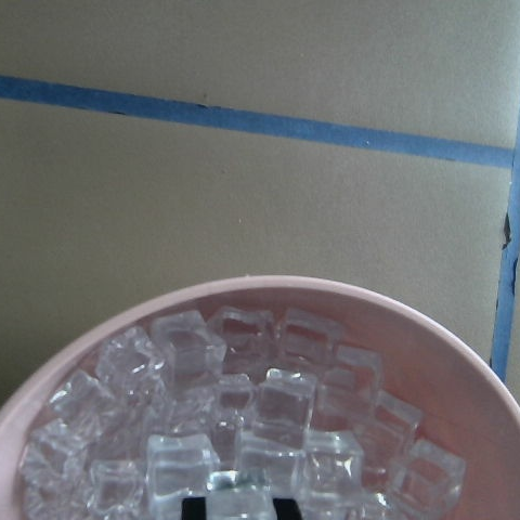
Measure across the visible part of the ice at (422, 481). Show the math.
Physical span: about 2.9 cm
Edge pixels: (392, 465), (457, 500)
Span in the image = sqrt((457 - 392)^2 + (500 - 465)^2) = 74 px
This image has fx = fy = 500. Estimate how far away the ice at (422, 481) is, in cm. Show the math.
Depth = focal length * physical span / span in the image = 500 * 2.9 / 74 = 19.6 cm
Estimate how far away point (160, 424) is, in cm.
19.3
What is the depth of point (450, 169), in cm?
26.3
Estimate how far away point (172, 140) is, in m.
0.242
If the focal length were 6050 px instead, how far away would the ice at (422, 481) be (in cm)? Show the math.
Depth = focal length * physical span / span in the image = 6050 * 2.9 / 74 = 237.1 cm
